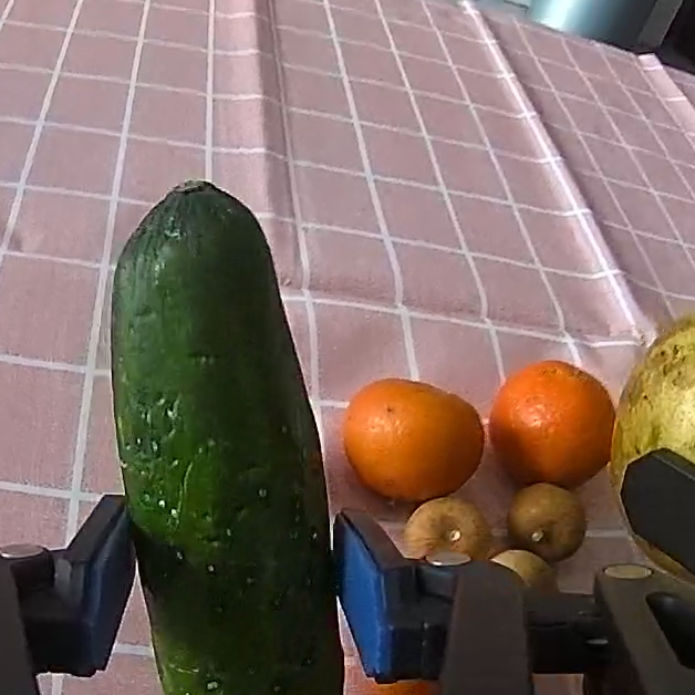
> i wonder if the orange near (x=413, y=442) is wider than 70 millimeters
Nope
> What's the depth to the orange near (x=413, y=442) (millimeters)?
239 millimeters
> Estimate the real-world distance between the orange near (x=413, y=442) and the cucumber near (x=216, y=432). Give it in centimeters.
13.1 centimeters
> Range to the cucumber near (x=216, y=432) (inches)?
4.8 inches
